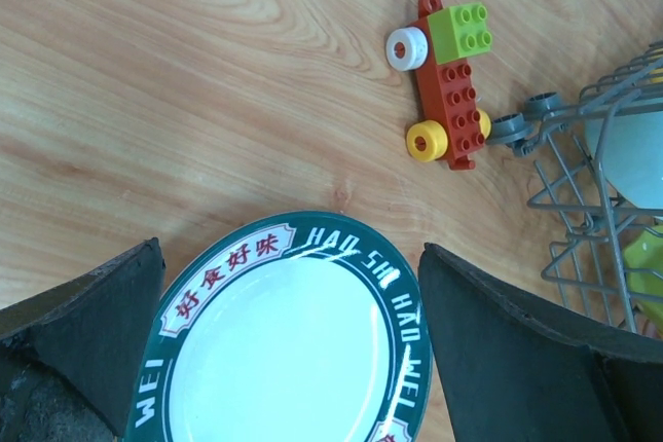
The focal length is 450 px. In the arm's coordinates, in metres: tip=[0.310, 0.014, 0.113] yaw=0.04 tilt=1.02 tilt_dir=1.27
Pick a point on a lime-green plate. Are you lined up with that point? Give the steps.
Lime-green plate: pixel (657, 254)
Where the gripper would land if lowered straight down: (197, 237)
Gap right in the picture ≈ 0.430 m
Gap up in the picture ≈ -0.019 m
Picture right, in the arm's axes = (cos(yaw), sin(yaw)) = (cos(0.04), sin(0.04)) = (0.999, 0.040)
Picture up, in the arm's axes = (-sin(yaw), cos(yaw)) = (-0.040, 0.999)
Move = gap right * picture right + gap up * picture up = 0.430 * (0.999, 0.040) + (-0.019) * (-0.040, 0.999) = (0.430, -0.002) m
New position = tip + move = (0.310, 0.014) + (0.430, -0.002) = (0.740, 0.012) m
Length of the move = sqrt(0.430^2 + (-0.002)^2) = 0.430 m
Lined up (within 0.02 m)? 0.430 >= 0.02, so no
